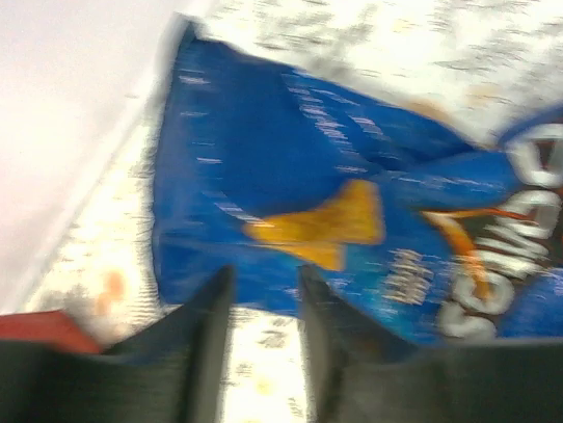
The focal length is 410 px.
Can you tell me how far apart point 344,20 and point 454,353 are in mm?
317

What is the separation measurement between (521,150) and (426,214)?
2.14 inches

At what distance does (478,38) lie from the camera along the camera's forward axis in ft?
0.836

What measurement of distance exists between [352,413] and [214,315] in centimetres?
4.9

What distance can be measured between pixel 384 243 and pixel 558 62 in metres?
0.139

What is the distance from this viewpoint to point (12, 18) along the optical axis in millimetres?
329

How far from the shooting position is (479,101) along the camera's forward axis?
0.828ft

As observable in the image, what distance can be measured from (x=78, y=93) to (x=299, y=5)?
0.796ft

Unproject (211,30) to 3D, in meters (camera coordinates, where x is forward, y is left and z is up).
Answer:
(0.391, 0.067, 0.173)

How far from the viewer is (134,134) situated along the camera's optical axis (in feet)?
1.491

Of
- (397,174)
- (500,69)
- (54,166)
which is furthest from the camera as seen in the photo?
(54,166)

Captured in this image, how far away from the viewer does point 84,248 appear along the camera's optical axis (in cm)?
50.5

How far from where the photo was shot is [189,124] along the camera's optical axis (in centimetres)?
19.2

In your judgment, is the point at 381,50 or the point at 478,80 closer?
the point at 478,80

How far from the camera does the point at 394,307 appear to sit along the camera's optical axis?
243mm

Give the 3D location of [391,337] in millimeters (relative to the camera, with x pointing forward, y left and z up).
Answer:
(83, -22, -26)

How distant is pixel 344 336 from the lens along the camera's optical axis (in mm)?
82

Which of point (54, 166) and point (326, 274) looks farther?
point (54, 166)

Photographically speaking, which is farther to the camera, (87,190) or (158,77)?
(87,190)

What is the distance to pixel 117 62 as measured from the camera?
411 mm

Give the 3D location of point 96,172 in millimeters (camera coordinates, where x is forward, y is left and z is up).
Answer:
(499, 231, 49)

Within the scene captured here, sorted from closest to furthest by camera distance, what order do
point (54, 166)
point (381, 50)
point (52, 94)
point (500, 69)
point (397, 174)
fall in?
point (397, 174) < point (500, 69) < point (381, 50) < point (52, 94) < point (54, 166)

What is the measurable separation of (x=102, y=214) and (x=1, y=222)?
135 mm
